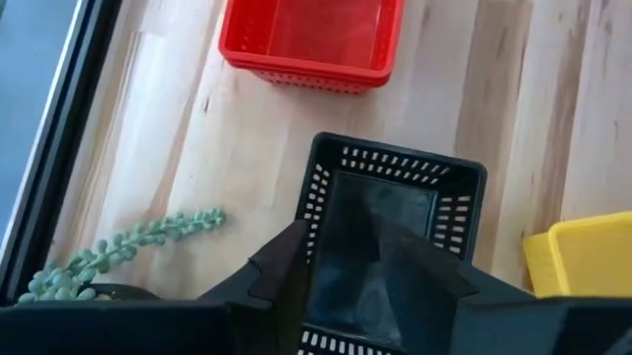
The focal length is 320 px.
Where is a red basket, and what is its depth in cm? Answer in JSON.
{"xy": [312, 43], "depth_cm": 26.8}
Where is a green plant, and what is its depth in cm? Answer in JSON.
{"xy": [57, 284], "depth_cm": 24.0}
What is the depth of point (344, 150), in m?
0.225
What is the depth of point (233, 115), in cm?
27.9
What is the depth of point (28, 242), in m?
0.267
